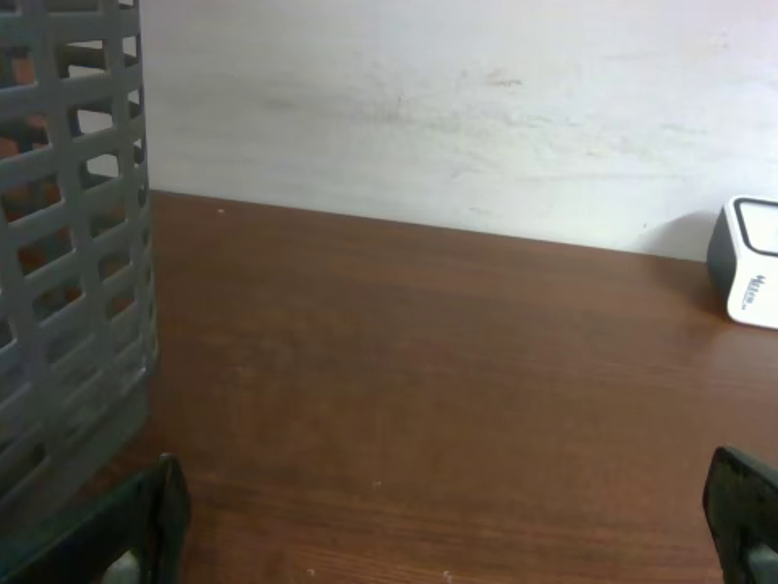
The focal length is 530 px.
Prompt: To center the gripper on the grey perforated basket near (44, 330), go left or right? Answer in JSON.
Response: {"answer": "left"}

Prompt: how far till the fingertips are even with the grey perforated basket near (44, 330)
[metres] Answer in JSON.
Response: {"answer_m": 0.110}

